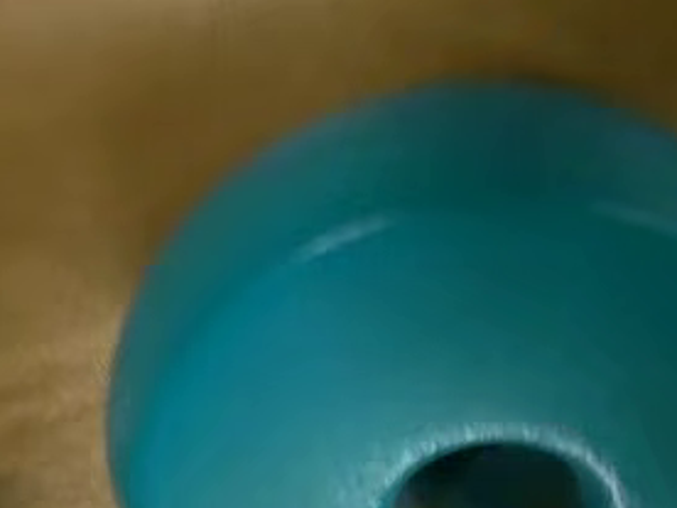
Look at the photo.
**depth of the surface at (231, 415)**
7.1 cm

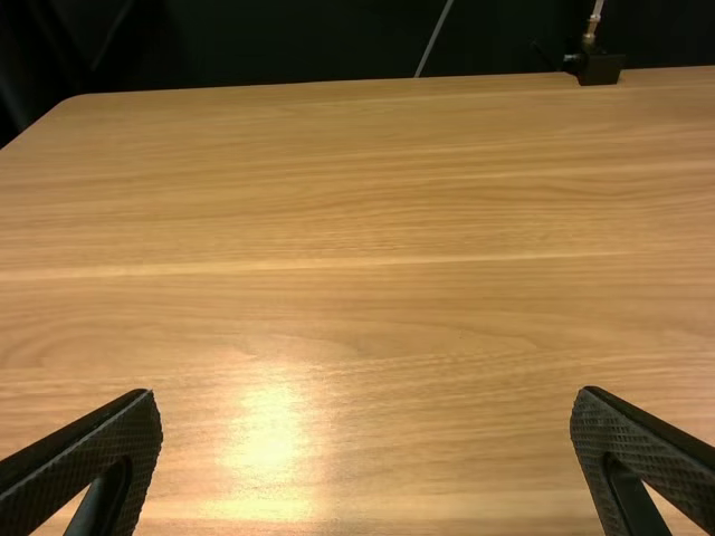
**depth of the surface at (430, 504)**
19.3 cm

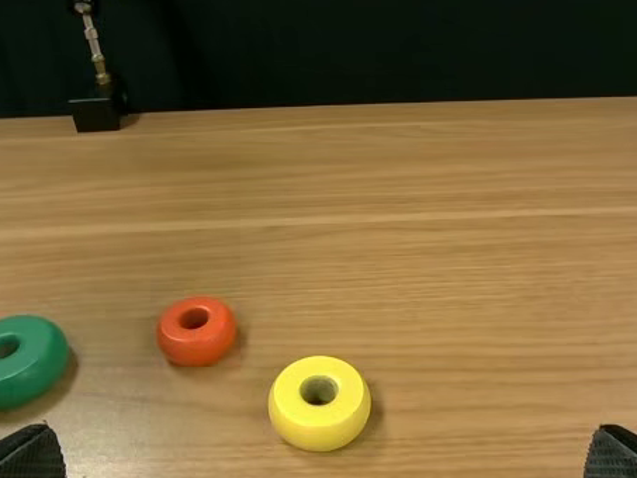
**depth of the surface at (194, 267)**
37.4 cm

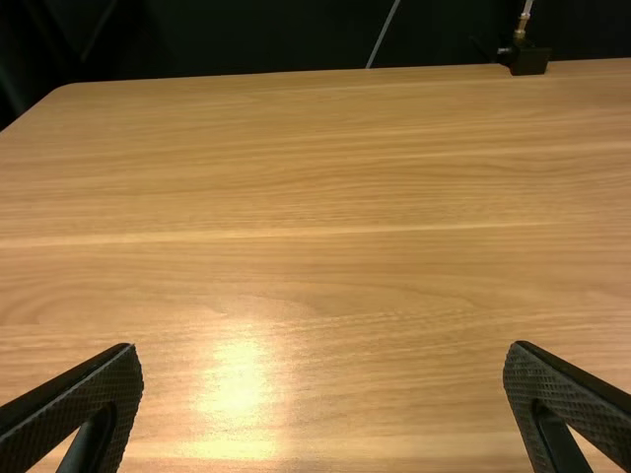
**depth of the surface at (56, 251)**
30.9 cm

